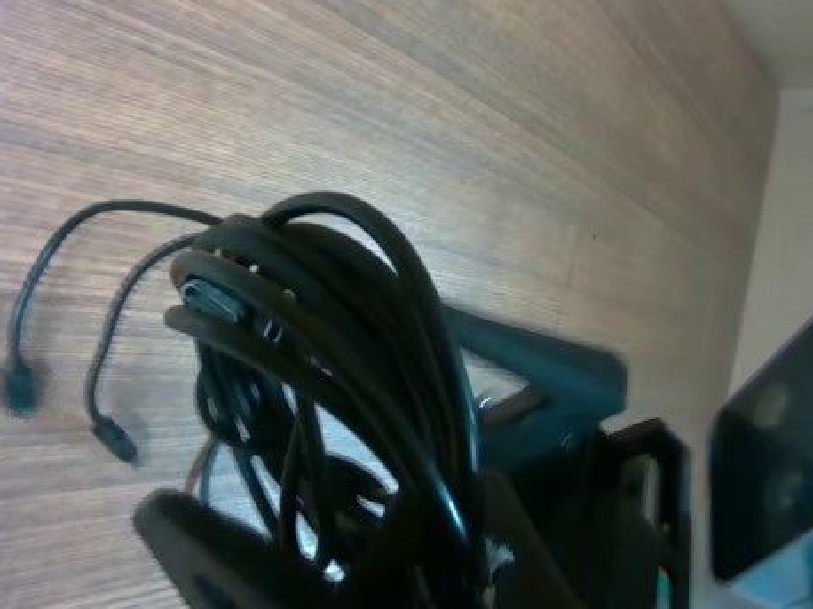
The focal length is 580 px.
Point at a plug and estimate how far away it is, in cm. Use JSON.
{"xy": [110, 432], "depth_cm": 23.7}
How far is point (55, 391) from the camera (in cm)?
22.1
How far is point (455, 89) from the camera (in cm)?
35.3
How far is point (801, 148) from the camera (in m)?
0.780
